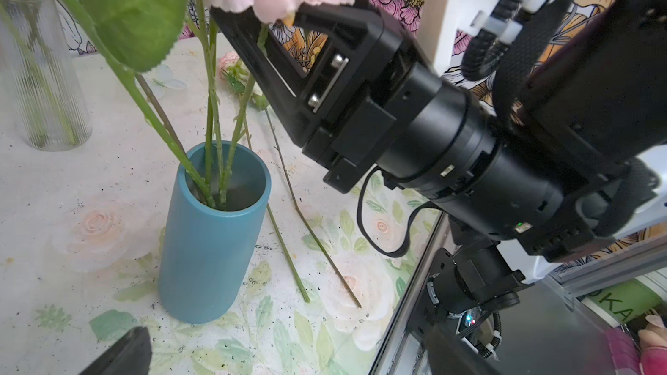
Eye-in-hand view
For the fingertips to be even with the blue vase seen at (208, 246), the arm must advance 0.114 m.
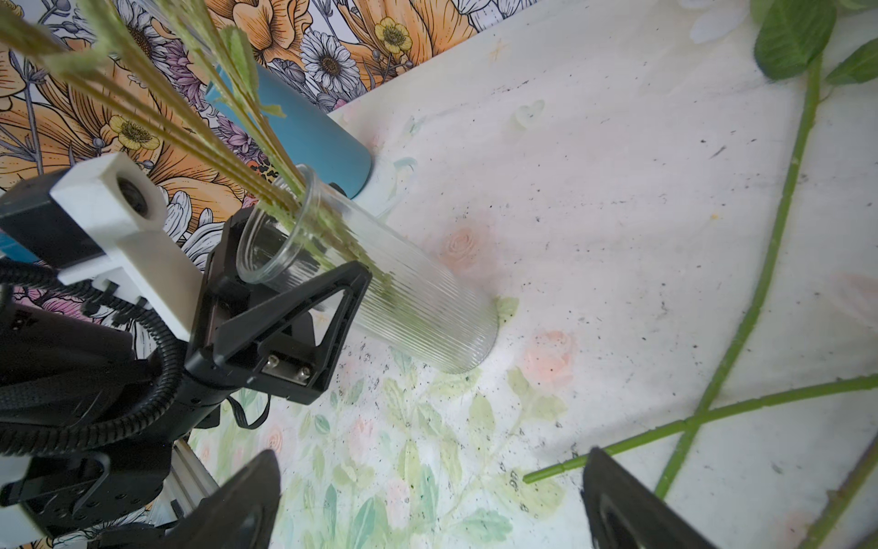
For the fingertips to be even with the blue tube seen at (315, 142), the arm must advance 0.407 m.
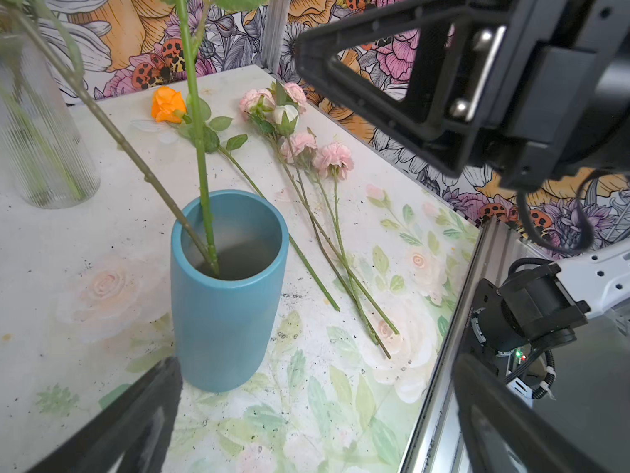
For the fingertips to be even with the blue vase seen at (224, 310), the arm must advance 0.065 m.
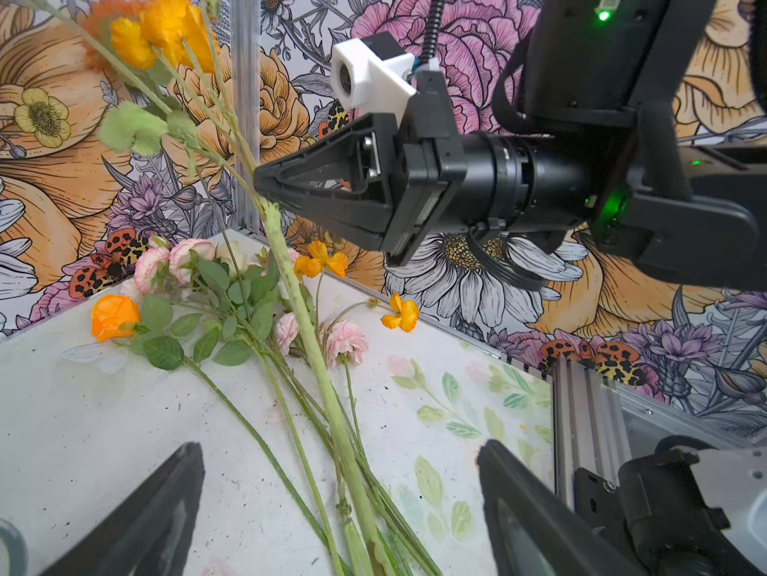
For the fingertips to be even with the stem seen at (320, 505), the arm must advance 0.143 m.
